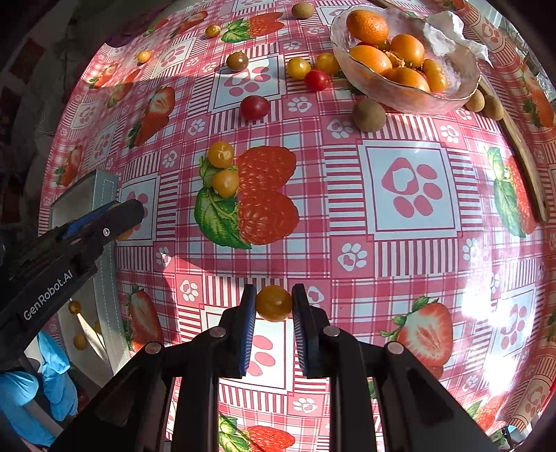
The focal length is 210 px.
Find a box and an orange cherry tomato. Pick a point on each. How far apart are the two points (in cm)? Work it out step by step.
Box: at (104, 194), depth: about 18.6 cm
Orange cherry tomato: at (274, 303), depth: about 11.6 cm
Offset across the image: about 21.2 cm
Depth offset = 18.6 - 11.6 = 7.0 cm
Distance = sqrt(offset across the image^2 + depth offset^2) = sqrt(21.2^2 + 7.0^2) = 22.3 cm
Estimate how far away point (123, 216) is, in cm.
11.7
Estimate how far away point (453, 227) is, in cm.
11.5
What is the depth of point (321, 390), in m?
0.133
